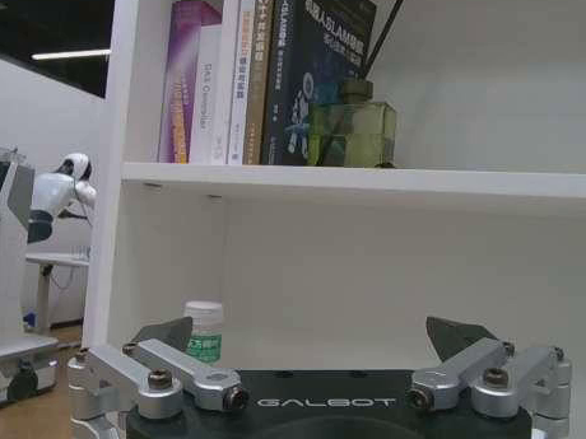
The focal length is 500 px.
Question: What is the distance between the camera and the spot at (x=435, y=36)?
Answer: 25.4 in

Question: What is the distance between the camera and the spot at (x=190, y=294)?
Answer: 26.1 in

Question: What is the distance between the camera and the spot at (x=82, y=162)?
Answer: 120.4 in

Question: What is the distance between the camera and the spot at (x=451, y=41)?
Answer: 25.1 in

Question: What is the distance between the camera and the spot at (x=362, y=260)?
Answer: 26.3 in

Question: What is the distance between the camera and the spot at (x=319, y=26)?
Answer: 22.4 in

